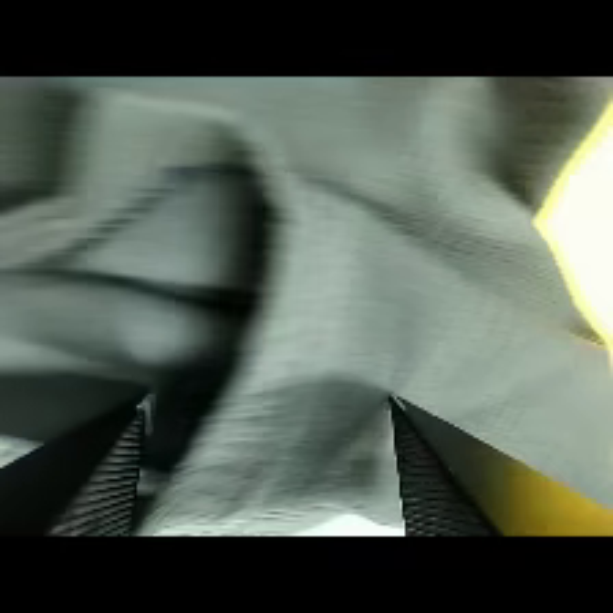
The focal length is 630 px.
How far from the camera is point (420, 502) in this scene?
0.16m

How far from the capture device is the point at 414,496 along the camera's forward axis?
0.537 ft

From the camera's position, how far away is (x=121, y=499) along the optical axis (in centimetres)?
15.9

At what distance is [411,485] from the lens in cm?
16.6

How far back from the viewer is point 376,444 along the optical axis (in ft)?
0.66
